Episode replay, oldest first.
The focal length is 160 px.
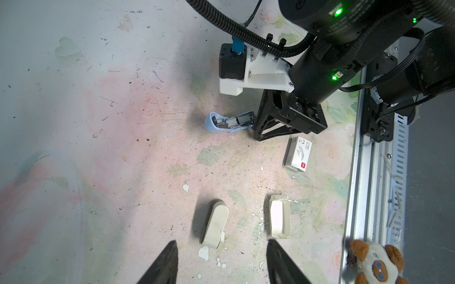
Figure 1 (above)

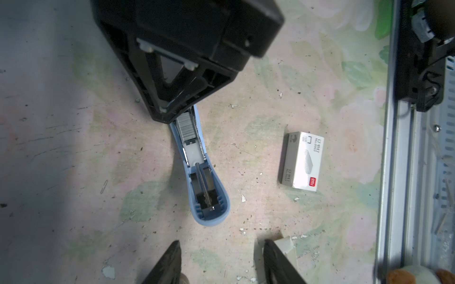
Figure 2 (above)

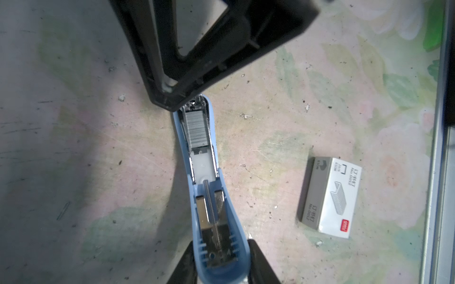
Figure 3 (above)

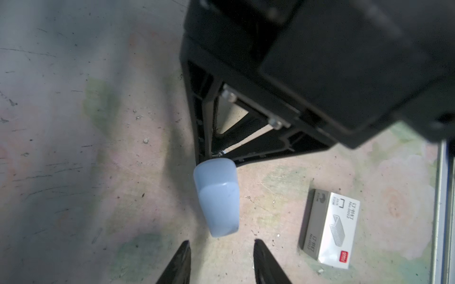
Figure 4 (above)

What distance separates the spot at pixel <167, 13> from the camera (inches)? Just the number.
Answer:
5.6
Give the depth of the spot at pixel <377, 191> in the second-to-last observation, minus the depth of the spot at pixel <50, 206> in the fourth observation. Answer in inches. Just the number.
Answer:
1.2
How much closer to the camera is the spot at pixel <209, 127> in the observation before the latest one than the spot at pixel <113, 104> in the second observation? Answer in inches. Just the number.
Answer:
1.4
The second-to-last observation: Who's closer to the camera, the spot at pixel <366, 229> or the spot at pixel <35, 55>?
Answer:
spot at pixel <35, 55>
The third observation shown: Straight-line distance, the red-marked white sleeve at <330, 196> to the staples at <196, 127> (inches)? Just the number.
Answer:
4.4
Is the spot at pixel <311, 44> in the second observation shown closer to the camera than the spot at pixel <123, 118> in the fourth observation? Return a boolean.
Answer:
False
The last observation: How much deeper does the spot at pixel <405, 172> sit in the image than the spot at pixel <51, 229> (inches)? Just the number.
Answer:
1.7
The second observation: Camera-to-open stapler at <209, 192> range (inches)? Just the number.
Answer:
5.2
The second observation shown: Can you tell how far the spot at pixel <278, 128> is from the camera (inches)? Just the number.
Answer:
6.9
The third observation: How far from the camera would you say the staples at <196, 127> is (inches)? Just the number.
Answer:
4.1
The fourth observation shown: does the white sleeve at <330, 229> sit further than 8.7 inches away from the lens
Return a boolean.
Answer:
False
